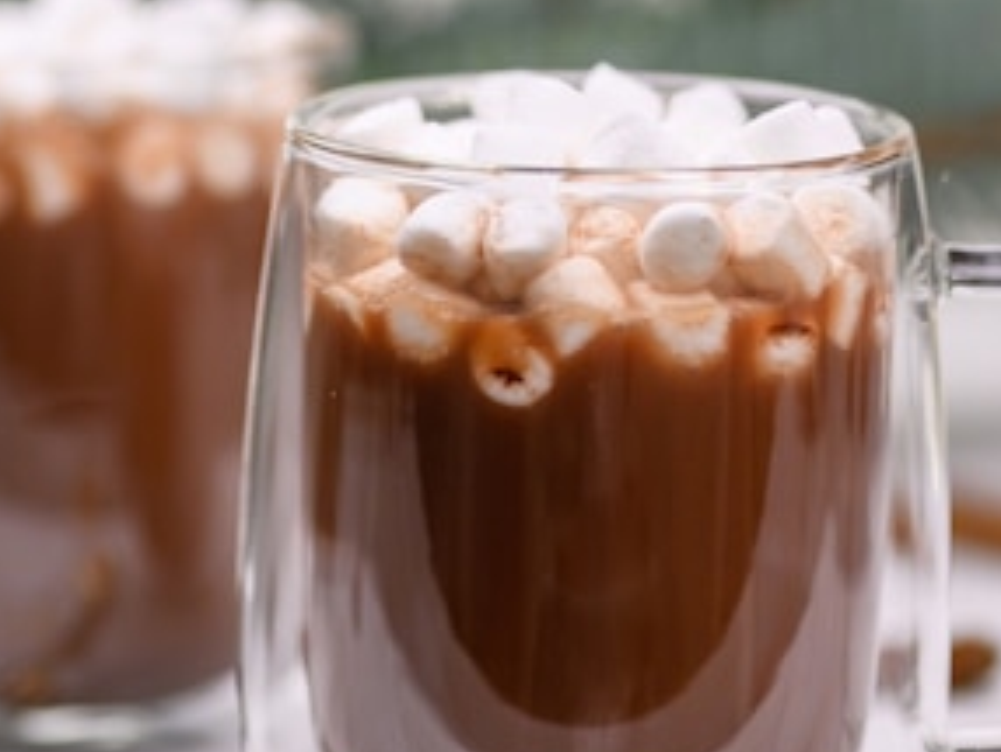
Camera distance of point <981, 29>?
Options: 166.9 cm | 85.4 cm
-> 85.4 cm
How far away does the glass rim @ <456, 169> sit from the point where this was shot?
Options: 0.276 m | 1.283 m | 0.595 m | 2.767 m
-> 0.595 m
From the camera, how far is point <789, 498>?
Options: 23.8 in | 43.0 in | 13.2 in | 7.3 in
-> 23.8 in
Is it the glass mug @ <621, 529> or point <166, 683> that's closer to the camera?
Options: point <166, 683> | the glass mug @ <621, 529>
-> the glass mug @ <621, 529>
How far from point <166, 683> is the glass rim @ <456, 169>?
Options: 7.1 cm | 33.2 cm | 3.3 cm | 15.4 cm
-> 15.4 cm
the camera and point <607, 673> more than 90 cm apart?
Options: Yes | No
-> No
